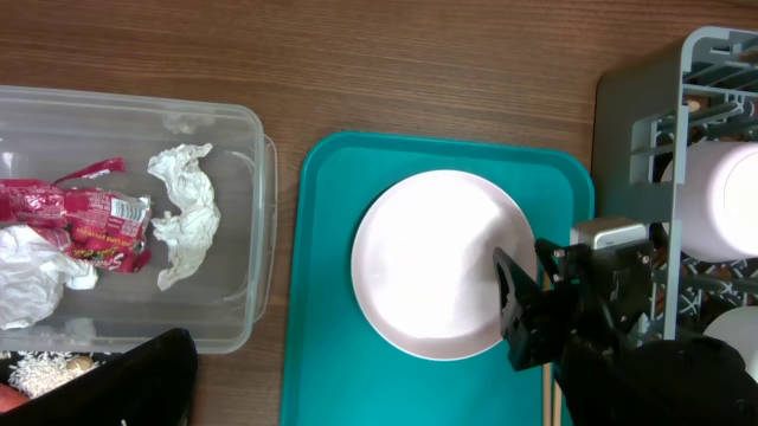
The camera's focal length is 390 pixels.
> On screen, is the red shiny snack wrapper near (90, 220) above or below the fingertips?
above
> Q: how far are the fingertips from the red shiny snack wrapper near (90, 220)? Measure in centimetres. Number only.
36.9
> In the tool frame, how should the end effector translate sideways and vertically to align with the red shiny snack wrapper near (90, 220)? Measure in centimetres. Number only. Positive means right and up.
[-26.6, -8.8]
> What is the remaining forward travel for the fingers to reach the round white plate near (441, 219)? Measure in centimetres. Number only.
28.1
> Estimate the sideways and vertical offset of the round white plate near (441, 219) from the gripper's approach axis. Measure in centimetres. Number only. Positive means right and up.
[+6.3, -10.7]
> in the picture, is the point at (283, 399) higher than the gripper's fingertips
no
